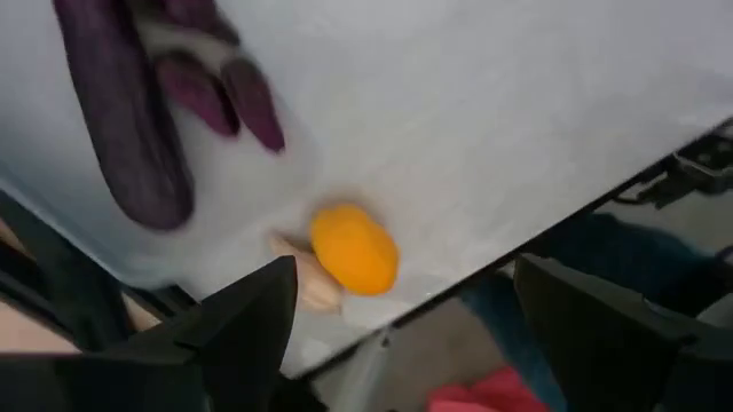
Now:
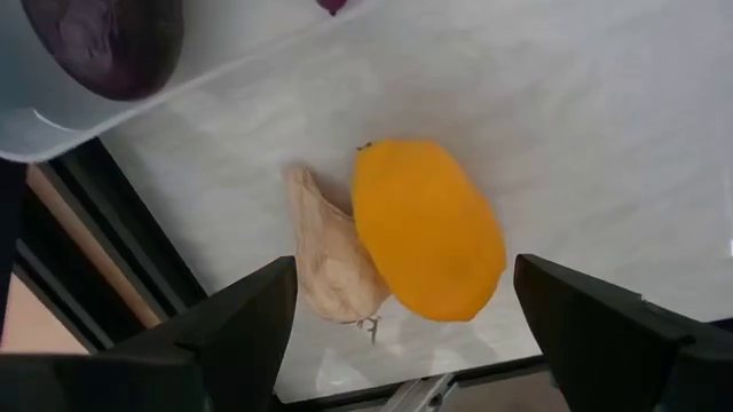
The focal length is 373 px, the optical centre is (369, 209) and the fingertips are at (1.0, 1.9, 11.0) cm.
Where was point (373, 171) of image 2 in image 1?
[321, 228]
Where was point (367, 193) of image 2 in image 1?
[320, 240]
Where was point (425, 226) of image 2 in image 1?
[356, 250]
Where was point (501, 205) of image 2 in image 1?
[393, 221]
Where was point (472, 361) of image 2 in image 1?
[400, 311]
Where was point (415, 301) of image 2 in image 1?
[357, 288]
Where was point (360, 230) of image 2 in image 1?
[320, 259]
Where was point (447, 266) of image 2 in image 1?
[369, 266]
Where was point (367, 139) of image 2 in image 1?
[312, 210]
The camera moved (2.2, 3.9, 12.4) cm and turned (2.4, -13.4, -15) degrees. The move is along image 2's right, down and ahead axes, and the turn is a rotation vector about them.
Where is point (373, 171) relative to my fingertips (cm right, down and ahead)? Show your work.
Match in image 1: (321, 228)
Lens distortion: small
With the camera's turn undone = (321, 228) rotated by (-2.4, 13.4, 15) degrees = (402, 242)
Shift in y = 242 - 171 = 71 px
Pixels from centre = 242 - 209 = 33 px
Depth = (focal length * move down - pixels from centre * move ahead) / shift = (373 * 3.9 - 33 * 12.4) / 71 = (1454.7 - 409.2) / 71 = 1045.5 / 71 = 14.7 cm
Right of the camera = (x - centre x) * depth / focal length = (373 - 369) * 14.7 / 373 = 0.2 cm
Down from the camera = (y - centre y) * depth / focal length = (171 - 209) * 14.7 / 373 = -1.5 cm
Offset = (right, down, depth) - fingertips = (0.2, -1.5, 14.7) - (1.0, 1.9, 11.0) = (-0.8, -3.4, 3.7) cm
Between the fingers? no
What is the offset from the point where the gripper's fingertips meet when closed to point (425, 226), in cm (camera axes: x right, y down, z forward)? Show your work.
Match in image 1: (356, 250)
Lens distortion: small
With the camera's turn undone = (356, 250) rotated by (-2.4, 13.4, 15) degrees = (431, 273)
Shift in y = 273 - 226 = 47 px
Pixels from centre = 273 - 209 = 64 px
Depth = (focal length * move down - pixels from centre * move ahead) / shift = (373 * 3.9 - 64 * 12.4) / 47 = (1454.7 - 793.6) / 47 = 661.1 / 47 = 14.1 cm
Right of the camera = (x - centre x) * depth / focal length = (425 - 369) * 14.1 / 373 = 2.1 cm
Down from the camera = (y - centre y) * depth / focal length = (226 - 209) * 14.1 / 373 = 0.6 cm
Offset = (right, down, depth) - fingertips = (2.1, 0.6, 14.1) - (1.0, 1.9, 11.0) = (1.1, -1.3, 3.1) cm
Between the fingers? no
